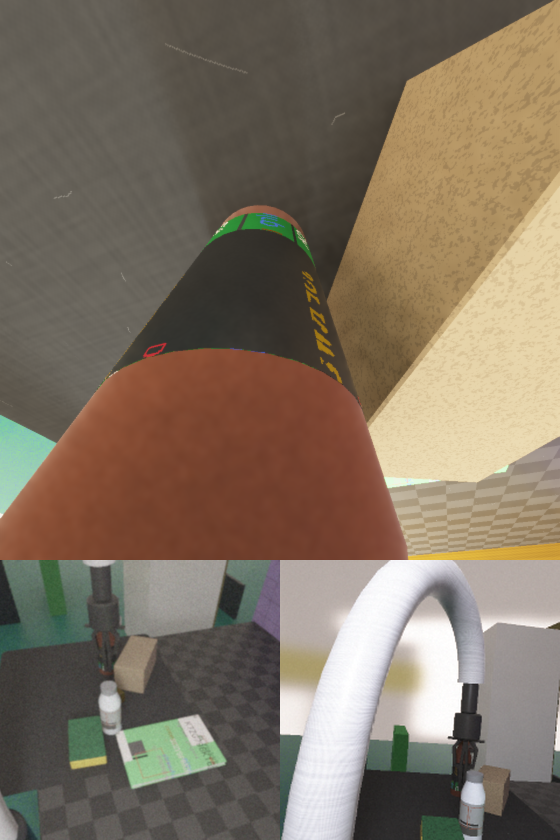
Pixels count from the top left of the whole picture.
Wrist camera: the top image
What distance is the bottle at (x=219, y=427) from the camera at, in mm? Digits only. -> 20
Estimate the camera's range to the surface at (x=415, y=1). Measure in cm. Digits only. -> 6.9
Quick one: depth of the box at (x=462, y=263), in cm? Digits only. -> 4.6
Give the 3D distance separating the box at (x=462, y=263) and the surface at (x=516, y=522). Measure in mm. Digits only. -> 737
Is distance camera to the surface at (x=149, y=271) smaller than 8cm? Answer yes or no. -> No
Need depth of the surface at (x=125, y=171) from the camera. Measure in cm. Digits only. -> 9.3
